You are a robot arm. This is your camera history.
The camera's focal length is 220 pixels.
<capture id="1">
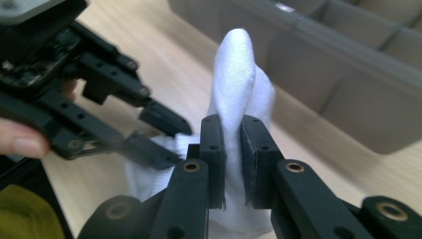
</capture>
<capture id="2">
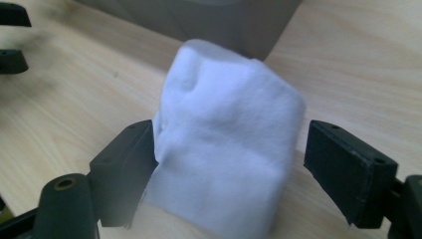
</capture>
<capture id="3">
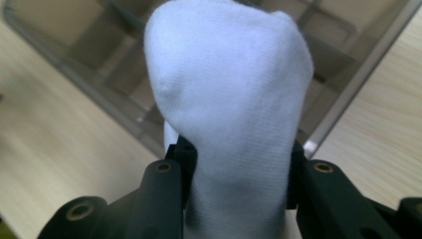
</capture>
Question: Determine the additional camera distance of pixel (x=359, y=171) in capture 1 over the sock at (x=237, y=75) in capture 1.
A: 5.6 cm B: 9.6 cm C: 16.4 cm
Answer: A

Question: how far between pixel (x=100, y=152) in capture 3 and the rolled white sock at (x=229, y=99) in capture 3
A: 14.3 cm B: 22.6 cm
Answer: B

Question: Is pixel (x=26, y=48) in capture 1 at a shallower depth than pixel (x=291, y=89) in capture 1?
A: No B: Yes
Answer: B

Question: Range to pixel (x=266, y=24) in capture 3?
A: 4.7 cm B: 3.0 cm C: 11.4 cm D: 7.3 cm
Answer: D

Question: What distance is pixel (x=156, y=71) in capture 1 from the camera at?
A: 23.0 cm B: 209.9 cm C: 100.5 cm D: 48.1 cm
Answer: A

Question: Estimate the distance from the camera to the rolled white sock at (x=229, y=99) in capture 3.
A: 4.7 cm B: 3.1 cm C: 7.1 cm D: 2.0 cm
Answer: C

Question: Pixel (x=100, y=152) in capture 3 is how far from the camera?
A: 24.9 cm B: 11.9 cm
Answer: A

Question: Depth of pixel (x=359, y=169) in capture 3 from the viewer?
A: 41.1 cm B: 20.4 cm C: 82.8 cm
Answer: B

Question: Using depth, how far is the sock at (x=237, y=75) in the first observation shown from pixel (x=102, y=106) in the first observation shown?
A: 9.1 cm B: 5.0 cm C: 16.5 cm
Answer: C

